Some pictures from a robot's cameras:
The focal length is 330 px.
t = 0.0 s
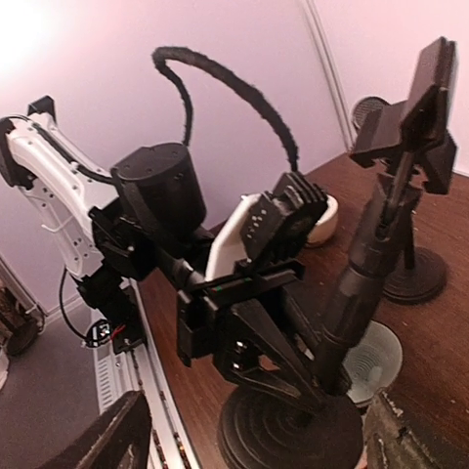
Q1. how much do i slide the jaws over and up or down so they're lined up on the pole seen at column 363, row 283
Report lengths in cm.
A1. 5 cm to the right and 1 cm up

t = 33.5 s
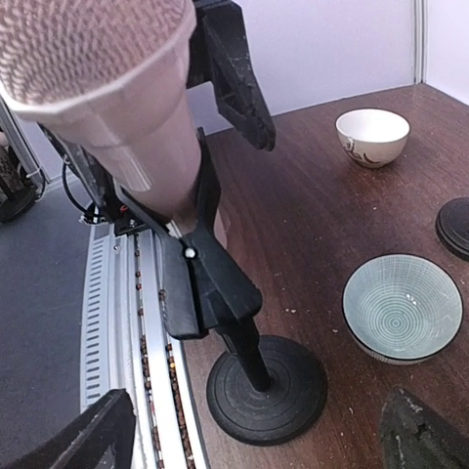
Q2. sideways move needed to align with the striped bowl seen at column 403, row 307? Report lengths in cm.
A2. 15 cm to the right

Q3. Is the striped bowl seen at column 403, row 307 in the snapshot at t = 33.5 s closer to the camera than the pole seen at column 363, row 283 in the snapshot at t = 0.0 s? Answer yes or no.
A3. No

